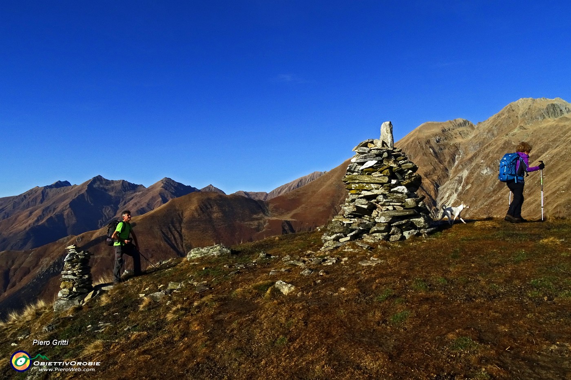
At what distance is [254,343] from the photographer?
28.7ft

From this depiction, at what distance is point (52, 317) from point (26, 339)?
194 cm

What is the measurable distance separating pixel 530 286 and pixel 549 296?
635 mm

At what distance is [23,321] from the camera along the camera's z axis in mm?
16766

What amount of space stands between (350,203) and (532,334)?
11420 millimetres

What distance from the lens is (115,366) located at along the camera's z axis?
931 centimetres

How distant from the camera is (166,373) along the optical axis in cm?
838

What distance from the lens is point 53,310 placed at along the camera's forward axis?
16.6 metres

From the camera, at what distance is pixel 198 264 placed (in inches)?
734

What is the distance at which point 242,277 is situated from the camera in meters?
14.7

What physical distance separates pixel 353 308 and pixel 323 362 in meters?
2.44

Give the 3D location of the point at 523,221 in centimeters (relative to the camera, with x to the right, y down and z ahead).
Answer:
(1253, 166, 1711)

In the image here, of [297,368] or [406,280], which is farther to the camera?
[406,280]

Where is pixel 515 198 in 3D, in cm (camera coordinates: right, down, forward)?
(1173, 46, 1653)

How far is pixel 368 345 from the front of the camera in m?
7.49

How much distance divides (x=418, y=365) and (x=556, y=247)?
873 centimetres

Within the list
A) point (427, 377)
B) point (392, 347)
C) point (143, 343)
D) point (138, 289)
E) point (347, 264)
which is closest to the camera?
point (427, 377)

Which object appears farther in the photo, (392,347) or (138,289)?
(138,289)

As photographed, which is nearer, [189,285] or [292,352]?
[292,352]

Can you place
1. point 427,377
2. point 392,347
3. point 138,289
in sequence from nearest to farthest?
point 427,377
point 392,347
point 138,289

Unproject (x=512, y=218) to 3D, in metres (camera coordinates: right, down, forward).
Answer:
(11.90, 1.52, 17.02)

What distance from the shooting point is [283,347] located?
8.30 metres

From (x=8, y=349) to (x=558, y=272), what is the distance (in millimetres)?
19674
